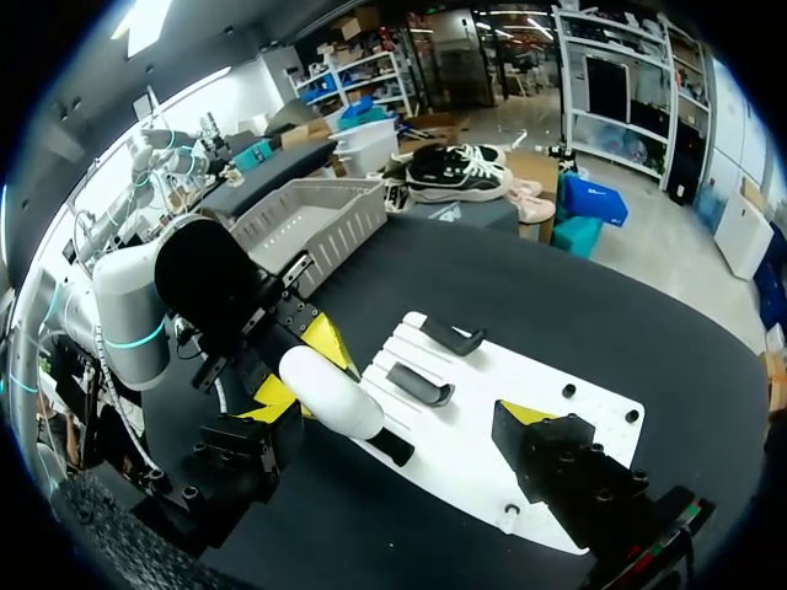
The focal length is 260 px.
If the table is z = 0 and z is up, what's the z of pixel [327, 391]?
16.3 centimeters
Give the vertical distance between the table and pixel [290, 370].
16.6 centimeters
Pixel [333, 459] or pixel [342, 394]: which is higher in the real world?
pixel [342, 394]
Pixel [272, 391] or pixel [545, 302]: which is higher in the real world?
pixel [272, 391]
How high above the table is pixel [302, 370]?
16.6 centimeters
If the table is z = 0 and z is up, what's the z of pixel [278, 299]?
15.1 centimeters
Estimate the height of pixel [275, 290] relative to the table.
15.5 centimeters
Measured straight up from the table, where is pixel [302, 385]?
16.5 centimeters
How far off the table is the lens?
25.1 centimeters
